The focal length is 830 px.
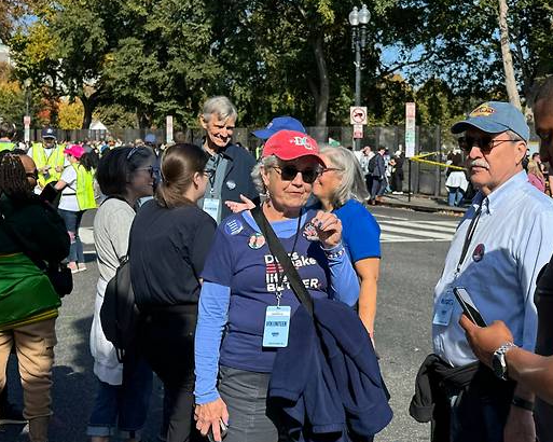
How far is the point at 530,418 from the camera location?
92.4 inches

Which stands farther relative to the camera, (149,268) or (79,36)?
(79,36)

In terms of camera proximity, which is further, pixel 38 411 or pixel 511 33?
pixel 511 33

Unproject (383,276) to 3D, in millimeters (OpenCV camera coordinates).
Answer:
(1441, 749, 11160)

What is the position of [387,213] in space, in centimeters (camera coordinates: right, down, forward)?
(308, -19, 2298)

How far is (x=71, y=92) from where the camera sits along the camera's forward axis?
59389 millimetres

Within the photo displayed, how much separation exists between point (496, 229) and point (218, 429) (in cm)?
120

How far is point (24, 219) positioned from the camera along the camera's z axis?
4.65m

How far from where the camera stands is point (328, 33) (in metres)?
40.9

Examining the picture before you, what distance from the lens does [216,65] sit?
44.0 meters

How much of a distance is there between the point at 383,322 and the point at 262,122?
37203mm

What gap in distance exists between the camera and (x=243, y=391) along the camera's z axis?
298 cm

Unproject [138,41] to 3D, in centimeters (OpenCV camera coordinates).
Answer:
(-810, -1054, 4930)

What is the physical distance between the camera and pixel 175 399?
151 inches

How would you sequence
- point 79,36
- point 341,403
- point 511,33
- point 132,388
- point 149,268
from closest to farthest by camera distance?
point 341,403
point 149,268
point 132,388
point 511,33
point 79,36

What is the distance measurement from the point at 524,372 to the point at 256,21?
3777cm

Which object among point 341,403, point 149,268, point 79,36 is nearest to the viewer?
point 341,403

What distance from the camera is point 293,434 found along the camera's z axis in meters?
2.84

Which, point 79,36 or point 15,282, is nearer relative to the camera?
point 15,282

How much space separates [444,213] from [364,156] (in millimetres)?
6187

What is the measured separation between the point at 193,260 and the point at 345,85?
39155 millimetres

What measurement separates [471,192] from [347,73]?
19.6 metres

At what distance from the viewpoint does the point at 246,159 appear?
5222mm
